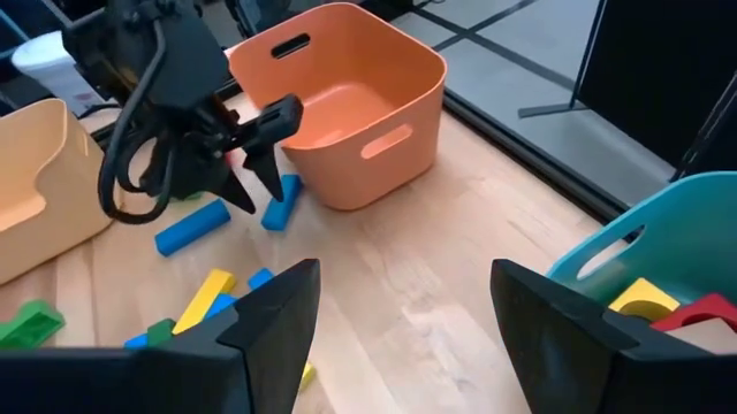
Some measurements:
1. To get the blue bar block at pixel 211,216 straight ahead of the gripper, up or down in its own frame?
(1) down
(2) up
1
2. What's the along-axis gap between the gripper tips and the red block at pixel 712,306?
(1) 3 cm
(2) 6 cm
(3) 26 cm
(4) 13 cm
4
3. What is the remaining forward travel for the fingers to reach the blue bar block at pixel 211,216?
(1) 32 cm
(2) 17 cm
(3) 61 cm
1
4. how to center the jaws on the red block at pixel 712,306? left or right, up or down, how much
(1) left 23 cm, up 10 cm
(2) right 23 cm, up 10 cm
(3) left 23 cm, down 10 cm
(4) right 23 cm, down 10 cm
4
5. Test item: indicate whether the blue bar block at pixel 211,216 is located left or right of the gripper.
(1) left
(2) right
1
